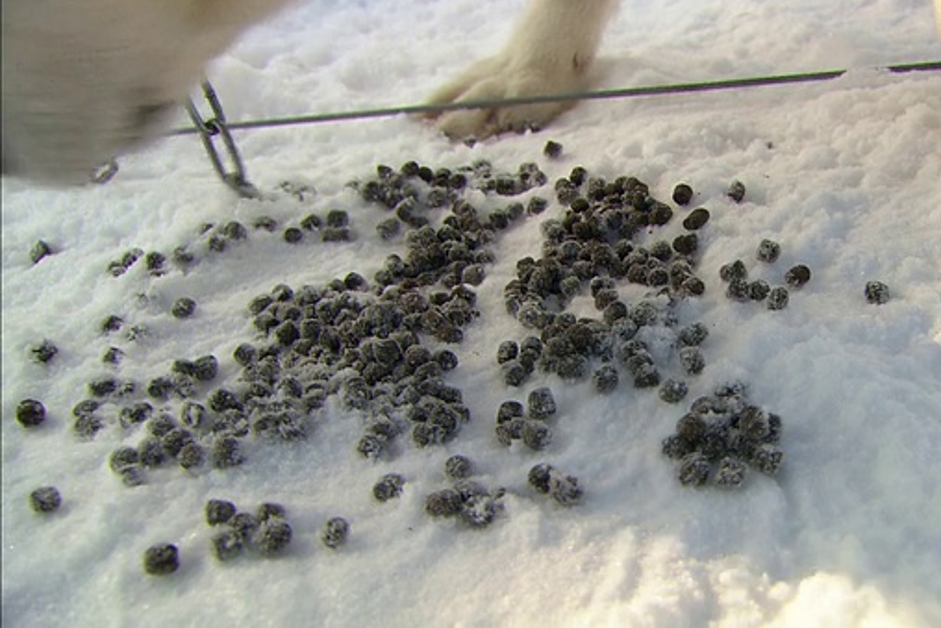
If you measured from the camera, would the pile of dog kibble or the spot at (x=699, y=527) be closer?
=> The spot at (x=699, y=527).
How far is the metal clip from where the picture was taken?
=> 64.5 cm.
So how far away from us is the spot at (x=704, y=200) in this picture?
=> 59.7 cm.
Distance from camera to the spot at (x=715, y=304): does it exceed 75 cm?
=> Nope.
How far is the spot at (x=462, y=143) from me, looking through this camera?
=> 68.3 cm.
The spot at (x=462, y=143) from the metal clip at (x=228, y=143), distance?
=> 11.0 cm.
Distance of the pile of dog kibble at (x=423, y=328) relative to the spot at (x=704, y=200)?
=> 13.2 cm.
